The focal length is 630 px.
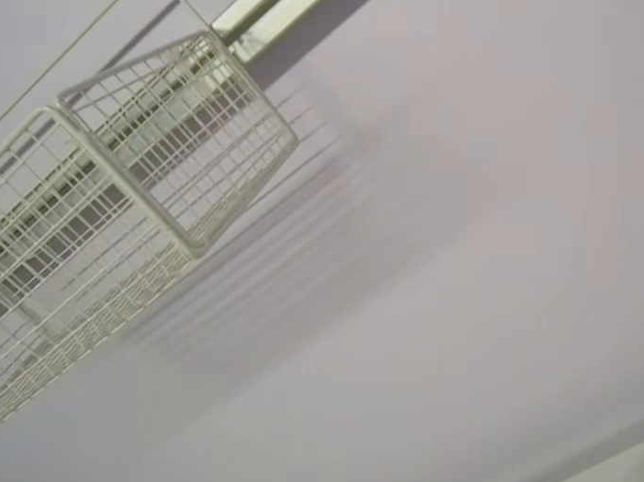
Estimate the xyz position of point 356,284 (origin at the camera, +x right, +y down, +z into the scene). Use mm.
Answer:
(30, 31, 491)

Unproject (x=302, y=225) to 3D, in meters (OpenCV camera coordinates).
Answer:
(-0.010, -0.011, 0.482)

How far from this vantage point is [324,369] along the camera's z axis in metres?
0.529

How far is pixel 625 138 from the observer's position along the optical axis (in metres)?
0.391

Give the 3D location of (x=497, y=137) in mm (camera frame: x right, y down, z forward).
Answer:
(121, -66, 415)

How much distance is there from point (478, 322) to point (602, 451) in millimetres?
139

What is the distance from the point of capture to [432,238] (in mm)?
458

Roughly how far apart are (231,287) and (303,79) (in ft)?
0.560

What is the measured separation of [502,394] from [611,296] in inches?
4.64

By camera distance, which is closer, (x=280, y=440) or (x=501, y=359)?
(x=501, y=359)

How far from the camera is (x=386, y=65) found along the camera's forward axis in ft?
1.359

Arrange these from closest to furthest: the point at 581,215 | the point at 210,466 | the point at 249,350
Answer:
the point at 581,215
the point at 249,350
the point at 210,466

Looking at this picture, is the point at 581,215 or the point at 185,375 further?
the point at 185,375

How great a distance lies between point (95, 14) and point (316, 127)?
157 mm

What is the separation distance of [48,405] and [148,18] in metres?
0.349

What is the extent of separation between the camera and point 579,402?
0.475 meters

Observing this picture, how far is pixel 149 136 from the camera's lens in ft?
1.455

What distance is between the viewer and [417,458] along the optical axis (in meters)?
0.539

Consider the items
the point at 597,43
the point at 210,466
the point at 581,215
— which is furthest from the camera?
the point at 210,466

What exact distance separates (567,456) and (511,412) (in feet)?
0.192

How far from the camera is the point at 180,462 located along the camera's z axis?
61.0 centimetres

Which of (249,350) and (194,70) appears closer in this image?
(194,70)

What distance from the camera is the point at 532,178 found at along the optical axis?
16.52 inches
